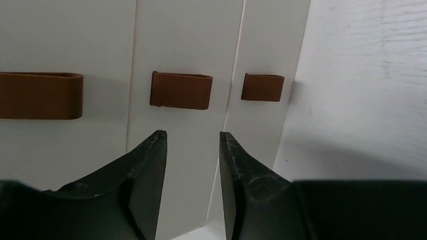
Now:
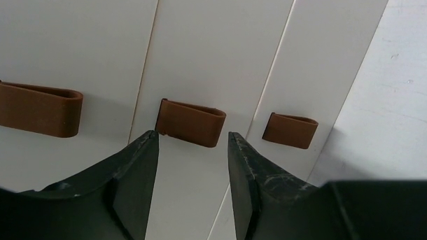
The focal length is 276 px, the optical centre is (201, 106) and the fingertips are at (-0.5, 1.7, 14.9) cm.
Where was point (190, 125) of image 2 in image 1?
[182, 91]
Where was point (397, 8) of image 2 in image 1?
out of view
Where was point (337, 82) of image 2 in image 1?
[291, 39]
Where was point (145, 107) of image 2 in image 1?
[138, 81]
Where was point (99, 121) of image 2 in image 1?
[98, 101]
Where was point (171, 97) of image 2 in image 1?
[161, 70]
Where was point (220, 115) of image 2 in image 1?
[208, 77]
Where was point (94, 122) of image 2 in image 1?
[94, 103]
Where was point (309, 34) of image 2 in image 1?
out of view
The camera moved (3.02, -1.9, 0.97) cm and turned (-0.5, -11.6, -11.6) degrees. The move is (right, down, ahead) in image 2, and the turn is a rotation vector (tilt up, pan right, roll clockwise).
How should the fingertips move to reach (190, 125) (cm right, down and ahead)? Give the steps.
In image 1: (182, 91)
Lens distortion: small
Corrected for the turn = (182, 91) rotated by (0.5, 11.6, 11.6) degrees = (241, 91)
Parallax in x = 241 − 190 = 51 px
Pixels from centre = 241 − 201 = 40 px
Depth = (focal length × move right − pixels from centre × move ahead) / parallax = (276 × 3.02 − 40 × 0.97) / 51 = (833.52 − 38.8) / 51 = 794.72 / 51 = 15.6 cm
Right of the camera = (x − centre x) × depth / focal length = (190 − 201) × 15.6 / 276 = -0.6 cm
Down from the camera = (y − centre y) × depth / focal length = (125 − 106) × 15.6 / 276 = 1.1 cm
Offset = (right, down, depth) − fingertips = (-0.6, 1.1, 15.6) − (-0.5, 1.7, 14.9) = (-0.1, -0.6, 0.7) cm
Would closing now pinch that exact spot? maybe
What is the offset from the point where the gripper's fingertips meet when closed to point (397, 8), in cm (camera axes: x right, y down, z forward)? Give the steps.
In image 1: out of view, so can't triangulate
Depth by eye ≈ 17.8 cm
Right of the camera ≈ 12.8 cm
Down from the camera ≈ -6.4 cm
Offset = (right, down, depth) − fingertips = (12.8, -6.4, 17.8) − (-0.5, 1.7, 14.9) = (13.3, -8.1, 2.9) cm
Would closing now pinch that exact spot? no
